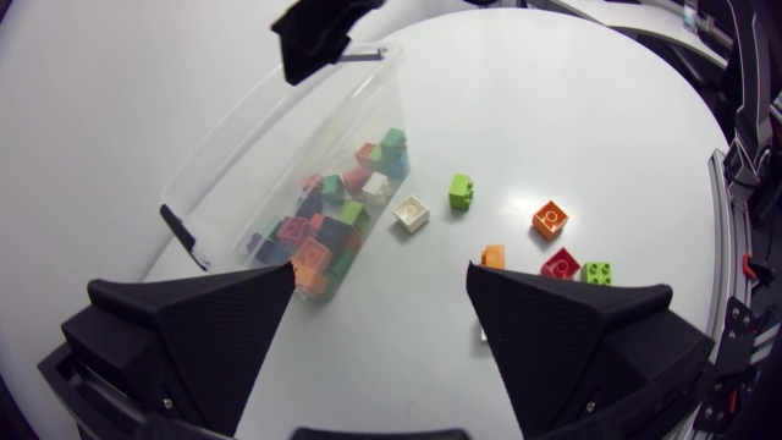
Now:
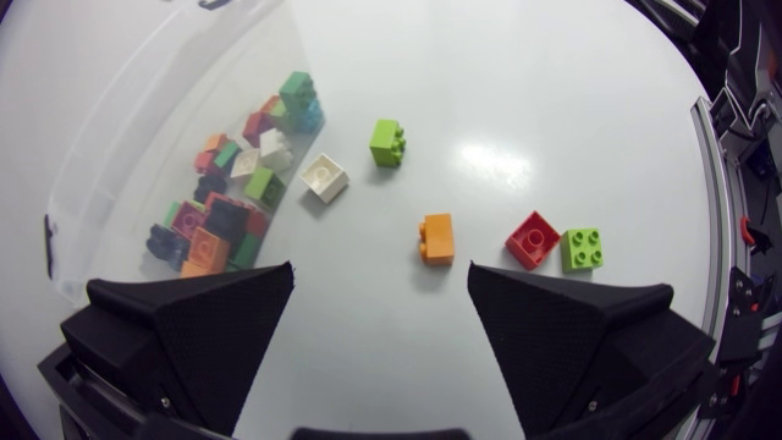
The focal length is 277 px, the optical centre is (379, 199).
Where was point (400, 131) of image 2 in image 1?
[470, 183]
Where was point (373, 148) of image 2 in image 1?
[450, 194]
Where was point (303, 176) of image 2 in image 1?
[396, 210]
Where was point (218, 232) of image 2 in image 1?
[327, 243]
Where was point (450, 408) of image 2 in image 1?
[490, 394]
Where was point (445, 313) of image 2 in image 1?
hidden
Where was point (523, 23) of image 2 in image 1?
[569, 90]
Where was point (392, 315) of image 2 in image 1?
[455, 318]
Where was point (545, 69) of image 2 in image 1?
[583, 133]
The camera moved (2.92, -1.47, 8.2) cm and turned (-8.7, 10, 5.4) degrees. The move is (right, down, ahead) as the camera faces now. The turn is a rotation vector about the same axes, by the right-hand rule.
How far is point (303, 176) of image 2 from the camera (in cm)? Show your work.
Match in image 1: (396, 210)
Lens distortion: small
With the camera's turn undone = (396, 210) rotated by (8.7, -10, -5.4) degrees = (346, 168)
Shift in x = 346 - 303 = 43 px
Pixels from centre = 346 - 379 = -33 px
Depth = (focal length * move right - pixels from centre * move ahead) / shift = (277 * 2.92 - (-33) * 8.2) / 43 = (808.84 - (-270.6)) / 43 = 1079.44 / 43 = 25.1 cm
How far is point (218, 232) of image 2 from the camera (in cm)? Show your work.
Match in image 1: (327, 243)
Lens distortion: too large to triangulate
Depth by eye ~ 18.7 cm
